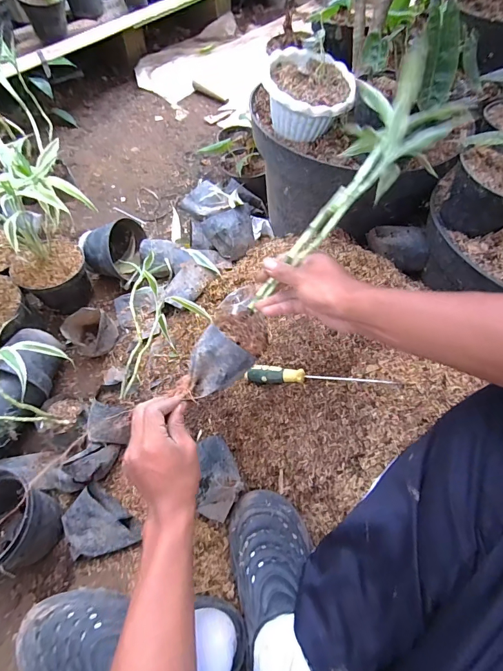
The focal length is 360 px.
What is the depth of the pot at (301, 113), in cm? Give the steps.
Edges: (304, 48), (304, 143)
Real size across the line of sight ≈ 14.7 cm
Apparent size = 143 - 48 = 95 px
Distance = focal length · real size / apparent size = 360 · 14.7 / 95 = 55.7 cm
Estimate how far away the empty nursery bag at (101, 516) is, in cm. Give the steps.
Edges: (67, 543), (138, 521)
Real size across the line of sight ≈ 10.8 cm
Apparent size = √((138 - 67)² + (543 - 521)²) = 74 px
Distance = focal length · real size / apparent size = 360 · 10.8 / 74 = 52.5 cm
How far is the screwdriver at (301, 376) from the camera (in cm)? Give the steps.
Edges: (248, 381), (398, 382)
Real size across the line of sight ≈ 22.9 cm
Apparent size = √((398 - 248)² + (382 - 381)²) = 150 px
Distance = focal length · real size / apparent size = 360 · 22.9 / 150 = 55.0 cm
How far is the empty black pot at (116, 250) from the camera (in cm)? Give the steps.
Edges: (80, 237), (146, 237)
Real size across the line of sight ≈ 14.2 cm
Apparent size = 146 - 80 = 66 px
Distance = focal length · real size / apparent size = 360 · 14.2 / 66 = 77.5 cm
